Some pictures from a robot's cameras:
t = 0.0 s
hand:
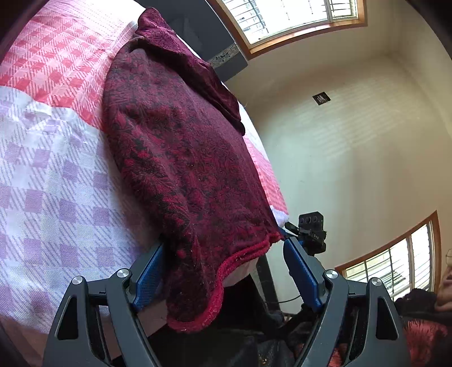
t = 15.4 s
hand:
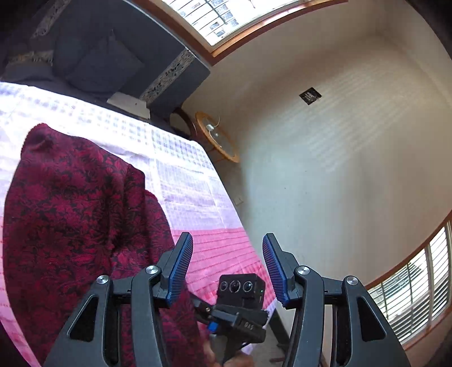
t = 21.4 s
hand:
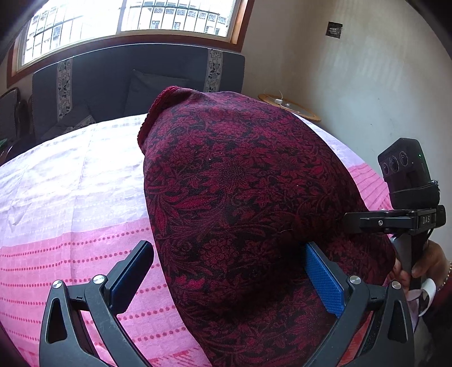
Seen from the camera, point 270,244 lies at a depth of 100 mm.
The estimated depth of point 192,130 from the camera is 129 mm.
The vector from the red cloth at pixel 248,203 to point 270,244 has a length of 29 mm.
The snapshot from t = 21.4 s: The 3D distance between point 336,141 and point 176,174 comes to 593 mm.
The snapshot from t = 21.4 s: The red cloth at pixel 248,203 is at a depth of 105 mm.
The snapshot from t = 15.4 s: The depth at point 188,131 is 1347 mm.
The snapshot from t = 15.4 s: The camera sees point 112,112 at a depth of 354 mm.
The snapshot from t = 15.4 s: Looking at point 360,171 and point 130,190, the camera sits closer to point 130,190.
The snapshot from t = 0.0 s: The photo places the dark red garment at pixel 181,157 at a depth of 176 mm.
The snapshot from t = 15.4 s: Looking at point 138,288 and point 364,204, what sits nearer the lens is point 138,288.
